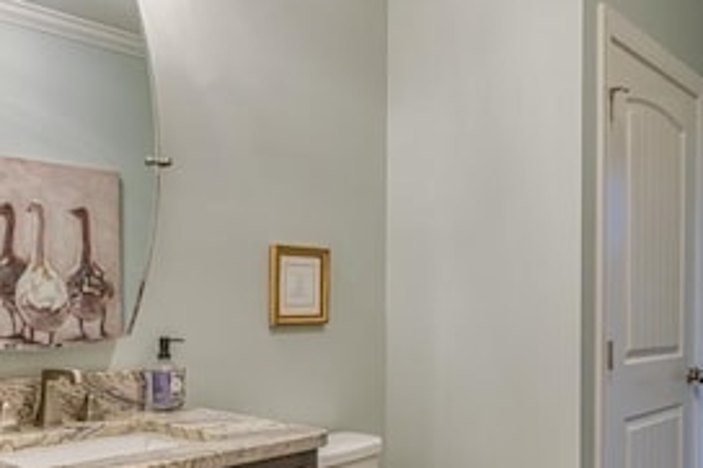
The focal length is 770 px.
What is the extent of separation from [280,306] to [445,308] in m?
0.60

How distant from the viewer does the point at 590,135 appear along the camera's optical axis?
2.35 meters

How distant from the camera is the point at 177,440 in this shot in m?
1.58

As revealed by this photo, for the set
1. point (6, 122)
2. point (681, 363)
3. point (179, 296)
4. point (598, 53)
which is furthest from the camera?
point (681, 363)

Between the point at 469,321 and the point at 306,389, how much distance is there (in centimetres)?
58

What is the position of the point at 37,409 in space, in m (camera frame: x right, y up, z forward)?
(-0.70, -0.39, 1.65)

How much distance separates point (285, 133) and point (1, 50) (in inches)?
34.7

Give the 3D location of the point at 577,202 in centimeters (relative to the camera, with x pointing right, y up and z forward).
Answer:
(66, 8, 229)

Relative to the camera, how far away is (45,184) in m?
1.74

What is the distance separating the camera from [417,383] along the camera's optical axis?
8.59 ft

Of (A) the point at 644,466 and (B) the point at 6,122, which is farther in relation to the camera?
(A) the point at 644,466

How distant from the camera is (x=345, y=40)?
2.61m

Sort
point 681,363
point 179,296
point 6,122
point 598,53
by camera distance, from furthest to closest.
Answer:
point 681,363
point 598,53
point 179,296
point 6,122

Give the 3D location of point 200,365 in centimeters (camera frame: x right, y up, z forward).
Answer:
(-41, -36, 206)

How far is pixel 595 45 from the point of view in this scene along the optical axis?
2391 mm

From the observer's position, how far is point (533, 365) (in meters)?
2.34

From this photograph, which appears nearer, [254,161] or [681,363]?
[254,161]

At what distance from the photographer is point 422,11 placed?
2715mm

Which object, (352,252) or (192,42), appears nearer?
(192,42)

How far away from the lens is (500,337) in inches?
95.7

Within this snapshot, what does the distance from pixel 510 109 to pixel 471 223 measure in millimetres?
375

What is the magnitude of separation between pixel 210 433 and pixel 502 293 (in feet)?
3.86

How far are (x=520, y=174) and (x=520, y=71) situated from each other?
0.32 m
